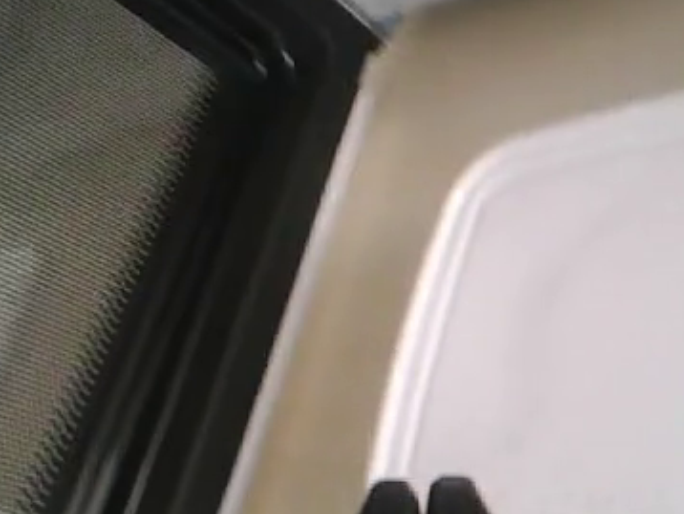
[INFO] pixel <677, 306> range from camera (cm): 29
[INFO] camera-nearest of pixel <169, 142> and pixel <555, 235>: pixel <555, 235>
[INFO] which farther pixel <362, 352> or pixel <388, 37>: pixel <388, 37>
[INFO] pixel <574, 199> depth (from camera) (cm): 34
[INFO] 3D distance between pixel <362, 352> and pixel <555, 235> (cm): 10
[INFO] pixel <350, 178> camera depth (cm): 45
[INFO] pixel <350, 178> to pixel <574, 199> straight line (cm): 13
